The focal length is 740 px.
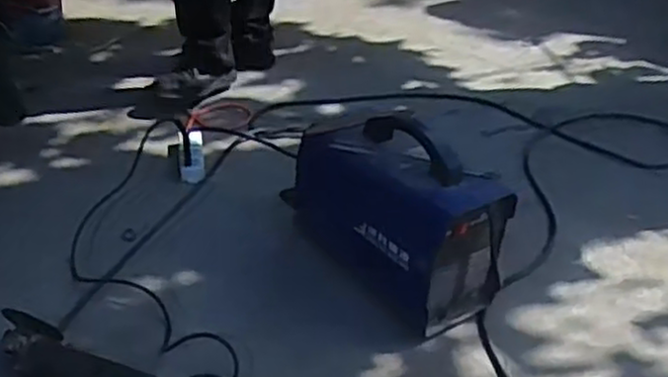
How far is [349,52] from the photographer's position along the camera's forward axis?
210.7 cm

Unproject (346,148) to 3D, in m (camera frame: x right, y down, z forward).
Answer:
(0.020, -0.065, 1.240)

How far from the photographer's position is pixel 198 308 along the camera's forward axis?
1231mm

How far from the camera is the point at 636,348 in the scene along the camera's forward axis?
3.951ft

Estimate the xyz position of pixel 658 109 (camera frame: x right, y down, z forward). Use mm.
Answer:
(784, -189, 1880)

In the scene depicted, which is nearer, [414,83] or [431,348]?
[431,348]

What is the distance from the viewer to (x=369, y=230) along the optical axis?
121.1 cm

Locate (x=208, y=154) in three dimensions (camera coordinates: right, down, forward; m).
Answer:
(-0.274, -0.073, 1.609)

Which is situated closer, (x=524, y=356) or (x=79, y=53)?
(x=524, y=356)

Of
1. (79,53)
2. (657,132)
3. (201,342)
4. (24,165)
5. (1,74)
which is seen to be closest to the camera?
(201,342)

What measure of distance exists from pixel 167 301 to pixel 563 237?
29.66 inches

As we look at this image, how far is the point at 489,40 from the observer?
2276mm

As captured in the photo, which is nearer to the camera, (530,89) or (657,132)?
(657,132)

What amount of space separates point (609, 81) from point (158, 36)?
1.244 m

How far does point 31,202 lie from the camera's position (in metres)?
1.452

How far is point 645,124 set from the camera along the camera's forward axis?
1.826 meters

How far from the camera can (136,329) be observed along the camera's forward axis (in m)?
1.169

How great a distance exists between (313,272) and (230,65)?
787mm

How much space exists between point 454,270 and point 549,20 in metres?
1.467

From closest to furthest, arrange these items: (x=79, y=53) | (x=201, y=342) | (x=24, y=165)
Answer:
1. (x=201, y=342)
2. (x=24, y=165)
3. (x=79, y=53)

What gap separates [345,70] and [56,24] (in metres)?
0.865

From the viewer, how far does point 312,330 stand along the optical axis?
3.884 ft

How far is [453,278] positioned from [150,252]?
55.7 centimetres
